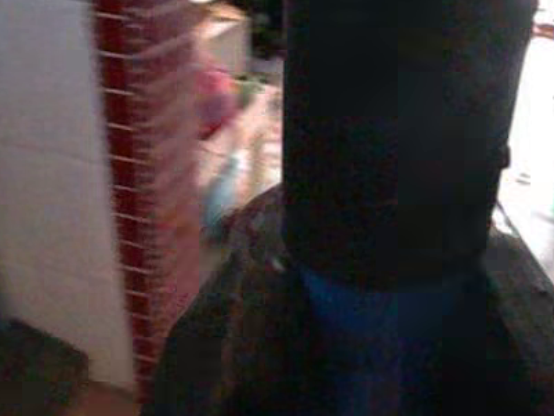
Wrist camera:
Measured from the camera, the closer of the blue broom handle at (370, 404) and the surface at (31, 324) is the blue broom handle at (370, 404).
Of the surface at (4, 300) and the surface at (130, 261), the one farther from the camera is the surface at (4, 300).
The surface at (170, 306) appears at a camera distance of 94.7 cm.
